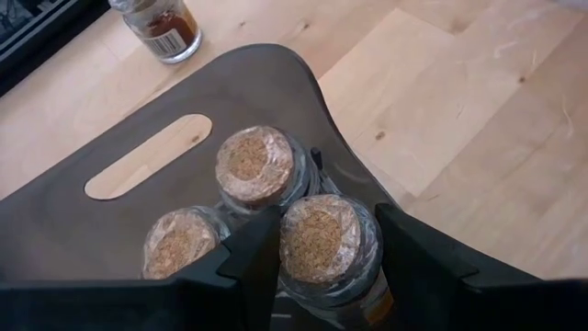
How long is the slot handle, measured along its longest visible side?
It comes to about 9.2 centimetres.
